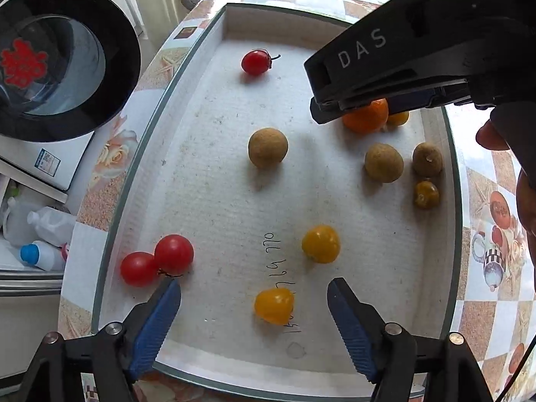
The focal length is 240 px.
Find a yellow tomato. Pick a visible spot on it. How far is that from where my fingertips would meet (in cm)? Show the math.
Where the fingertips would meet: pixel (253, 279), depth: about 13.1 cm
Yellow tomato: pixel (274, 306), depth: about 11.6 cm
Ahead = object depth - fingertip depth = 11.6 - 13.1 = -1.5 cm
Right of the fingertips: about 1.1 cm
Down from the fingertips: about 1.1 cm
Total distance = sqrt(ahead^2 + right^2 + down^2) = sqrt((-1.5)^2 + 1.1^2 + 1.1^2) = 2.2 cm
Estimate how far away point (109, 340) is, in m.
0.062
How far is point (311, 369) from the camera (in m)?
0.125
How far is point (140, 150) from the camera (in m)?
0.125
